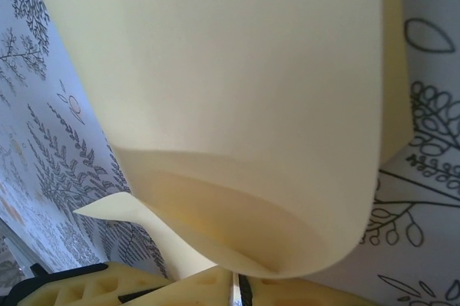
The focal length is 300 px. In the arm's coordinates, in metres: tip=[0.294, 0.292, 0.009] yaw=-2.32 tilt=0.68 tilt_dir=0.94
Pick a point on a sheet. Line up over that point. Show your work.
Sheet: at (236, 93)
Spot straight below the gripper: (241, 276)
Error right in the image ~ 0.001 m
Error up in the image ~ 0.059 m
Image right, in the arm's axes = (cos(yaw), sin(yaw)) = (cos(-2.32), sin(-2.32)) = (-0.681, -0.732)
Image up, in the arm's axes = (-sin(yaw), cos(yaw)) = (0.732, -0.681)
Move = error right * image right + error up * image up = 0.001 * (-0.681, -0.732) + 0.059 * (0.732, -0.681) = (0.043, -0.041) m
Goal = tip + move = (0.294, 0.292) + (0.043, -0.041) = (0.337, 0.251) m
Length of the move = sqrt(0.043**2 + (-0.041)**2) = 0.059 m
Lined up before moving (within 0.02 m)? 0.059 >= 0.02, so no
